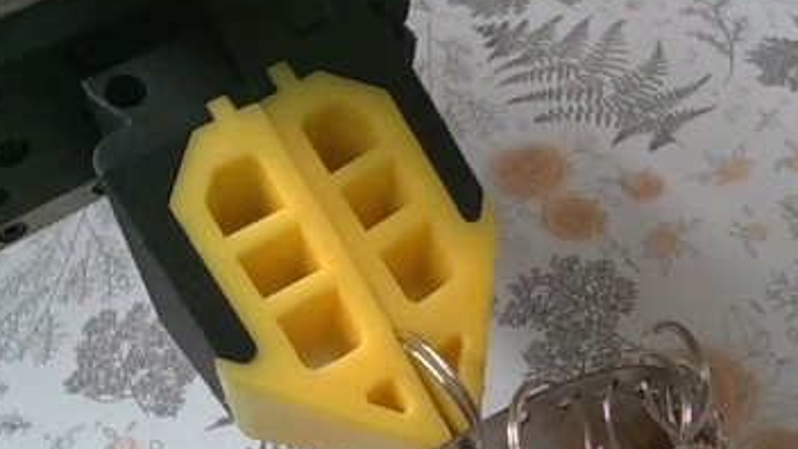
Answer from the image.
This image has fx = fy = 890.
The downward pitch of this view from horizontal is 44 deg.
